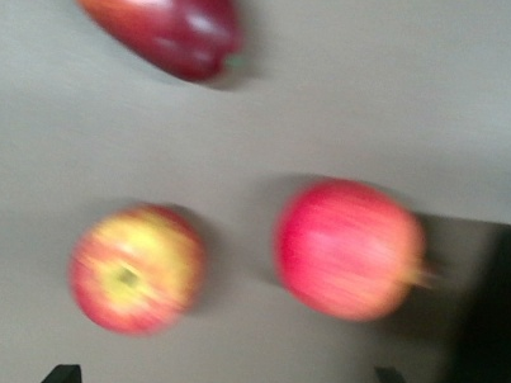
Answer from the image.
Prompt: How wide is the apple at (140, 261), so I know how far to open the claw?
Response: ~77 millimeters.

